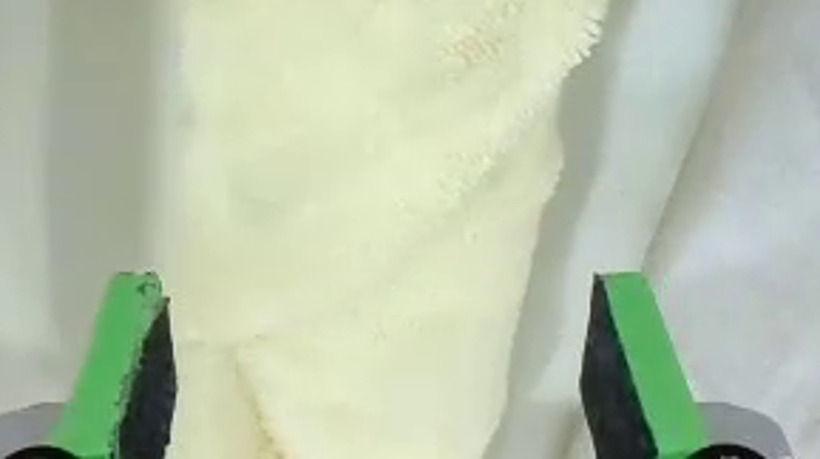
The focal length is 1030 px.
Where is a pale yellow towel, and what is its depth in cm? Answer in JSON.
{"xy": [392, 92], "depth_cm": 14.9}
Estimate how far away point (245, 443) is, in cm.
19.3
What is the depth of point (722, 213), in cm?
24.3
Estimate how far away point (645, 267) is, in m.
0.261
